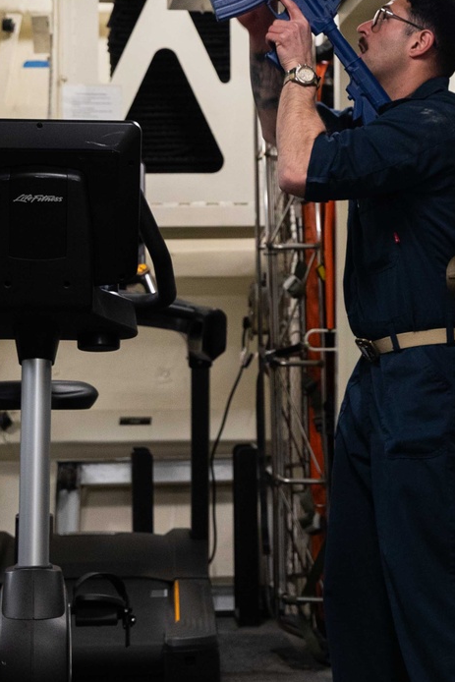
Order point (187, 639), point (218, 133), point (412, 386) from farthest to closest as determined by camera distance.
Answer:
point (218, 133) → point (187, 639) → point (412, 386)

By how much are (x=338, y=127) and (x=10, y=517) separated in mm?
2820

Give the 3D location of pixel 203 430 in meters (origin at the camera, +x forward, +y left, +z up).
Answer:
(5.07, 0.09, -0.33)

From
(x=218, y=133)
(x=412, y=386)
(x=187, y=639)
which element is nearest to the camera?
(x=412, y=386)

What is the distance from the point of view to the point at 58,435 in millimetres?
5555

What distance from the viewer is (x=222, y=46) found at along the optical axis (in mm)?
5702

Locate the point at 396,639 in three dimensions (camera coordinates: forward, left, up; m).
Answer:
(2.98, -0.37, -0.65)

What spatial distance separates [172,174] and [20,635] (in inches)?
120

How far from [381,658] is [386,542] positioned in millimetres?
295

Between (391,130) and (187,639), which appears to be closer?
(391,130)

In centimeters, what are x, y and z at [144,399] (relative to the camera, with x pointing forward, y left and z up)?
(564, 34, -24)

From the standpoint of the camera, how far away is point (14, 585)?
2.85 m

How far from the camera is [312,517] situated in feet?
16.2

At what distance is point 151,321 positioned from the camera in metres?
3.70

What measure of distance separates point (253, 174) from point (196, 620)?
2.10 m

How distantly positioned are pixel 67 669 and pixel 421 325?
40.1 inches

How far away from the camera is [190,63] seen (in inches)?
220

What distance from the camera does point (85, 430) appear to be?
560cm

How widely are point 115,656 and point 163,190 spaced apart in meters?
2.22

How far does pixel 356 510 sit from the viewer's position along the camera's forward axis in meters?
2.99

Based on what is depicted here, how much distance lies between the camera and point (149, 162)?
5.57 meters

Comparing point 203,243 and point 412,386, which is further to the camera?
point 203,243

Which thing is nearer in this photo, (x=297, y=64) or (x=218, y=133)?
(x=297, y=64)
